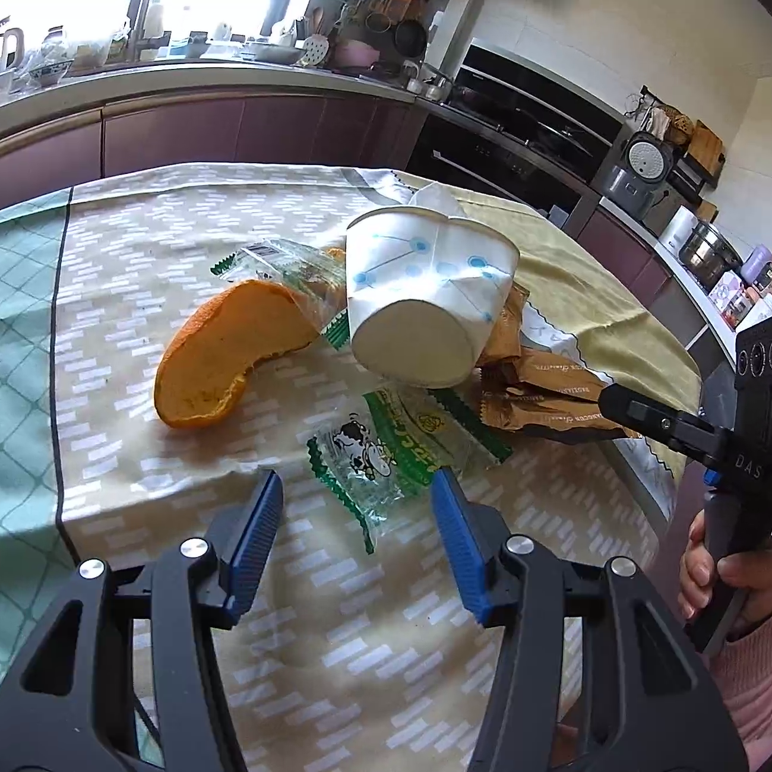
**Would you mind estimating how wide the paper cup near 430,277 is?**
6.4 centimetres.

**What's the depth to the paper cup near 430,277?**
14.2 centimetres.

